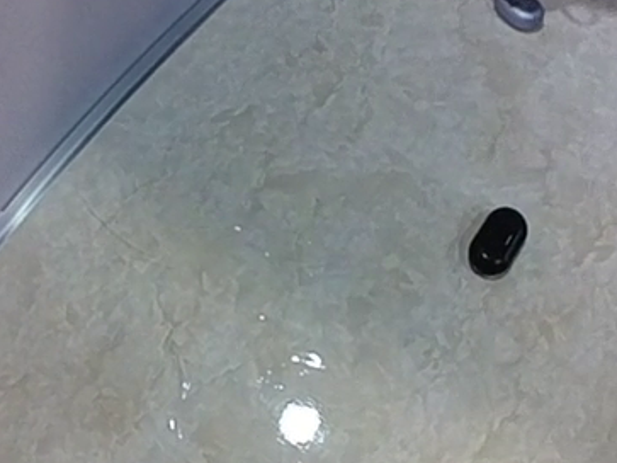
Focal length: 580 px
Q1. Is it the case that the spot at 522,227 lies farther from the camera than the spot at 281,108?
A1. No

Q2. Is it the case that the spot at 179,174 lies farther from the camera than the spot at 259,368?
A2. Yes

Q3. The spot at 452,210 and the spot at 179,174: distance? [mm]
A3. ~265 millimetres

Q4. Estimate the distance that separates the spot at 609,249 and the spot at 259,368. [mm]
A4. ~338 millimetres

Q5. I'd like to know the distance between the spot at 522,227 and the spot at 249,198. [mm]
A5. ~252 millimetres

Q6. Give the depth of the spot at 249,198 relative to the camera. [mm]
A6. ~542 millimetres

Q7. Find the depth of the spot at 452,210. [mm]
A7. ~522 millimetres

